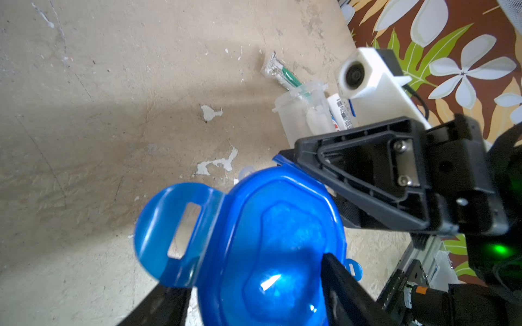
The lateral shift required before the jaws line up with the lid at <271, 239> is 5 mm right.
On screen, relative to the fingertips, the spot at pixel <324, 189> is higher.
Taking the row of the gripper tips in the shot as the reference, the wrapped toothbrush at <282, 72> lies above it.
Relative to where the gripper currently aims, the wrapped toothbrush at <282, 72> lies 38 mm right and 74 mm up.
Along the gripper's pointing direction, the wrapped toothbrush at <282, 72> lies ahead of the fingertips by 279 mm.
